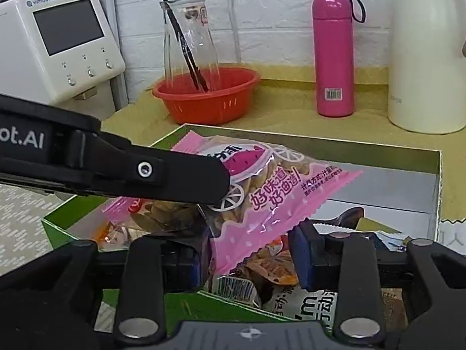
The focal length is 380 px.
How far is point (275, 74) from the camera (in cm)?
69.5
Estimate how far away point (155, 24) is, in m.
0.770
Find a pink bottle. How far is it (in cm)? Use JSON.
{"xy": [333, 16], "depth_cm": 55.3}
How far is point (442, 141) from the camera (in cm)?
48.2
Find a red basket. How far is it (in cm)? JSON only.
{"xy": [215, 107], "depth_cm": 58.7}
